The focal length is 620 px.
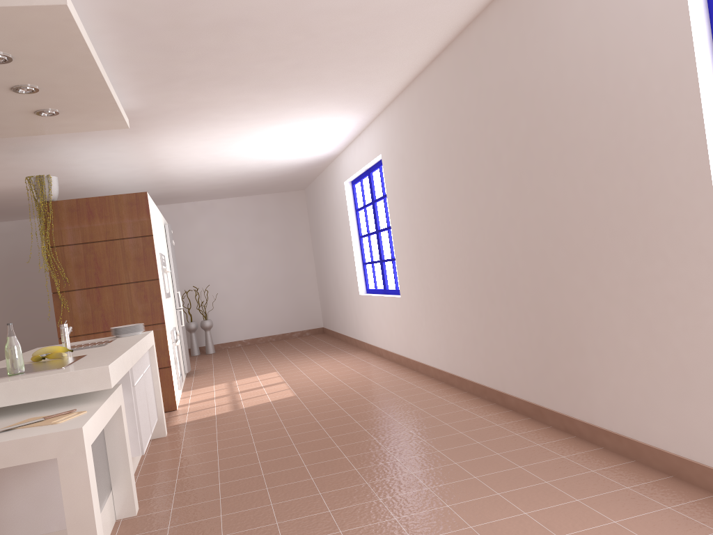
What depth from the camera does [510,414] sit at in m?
3.96

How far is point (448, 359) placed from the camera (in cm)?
507

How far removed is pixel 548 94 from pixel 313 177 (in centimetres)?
650

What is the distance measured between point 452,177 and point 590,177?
1.63 m

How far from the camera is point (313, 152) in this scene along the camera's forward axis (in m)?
7.46

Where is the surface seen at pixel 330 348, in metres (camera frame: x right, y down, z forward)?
(-0.36, 1.11, 8.47)

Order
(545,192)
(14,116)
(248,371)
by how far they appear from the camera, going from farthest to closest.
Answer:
1. (248,371)
2. (14,116)
3. (545,192)

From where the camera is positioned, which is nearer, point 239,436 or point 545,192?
point 545,192

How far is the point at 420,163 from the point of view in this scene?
5.10 metres

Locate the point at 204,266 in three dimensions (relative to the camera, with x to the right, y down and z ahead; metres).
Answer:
(-2.53, -0.02, 10.27)

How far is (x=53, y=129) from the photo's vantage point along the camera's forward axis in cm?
450

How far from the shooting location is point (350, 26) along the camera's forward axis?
368 cm

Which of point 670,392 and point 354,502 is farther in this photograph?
point 354,502

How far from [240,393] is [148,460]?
2.00 metres

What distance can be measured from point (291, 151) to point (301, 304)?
397 centimetres

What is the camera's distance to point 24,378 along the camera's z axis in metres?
2.59

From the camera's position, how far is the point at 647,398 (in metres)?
2.75

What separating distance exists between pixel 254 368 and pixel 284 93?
3836 mm

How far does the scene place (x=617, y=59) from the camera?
8.70ft

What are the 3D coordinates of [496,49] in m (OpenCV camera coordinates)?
(0.82, -1.28, 3.64)

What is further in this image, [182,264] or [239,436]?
[182,264]

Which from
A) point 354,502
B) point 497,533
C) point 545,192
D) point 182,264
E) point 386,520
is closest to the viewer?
point 497,533

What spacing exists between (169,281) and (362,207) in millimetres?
2415
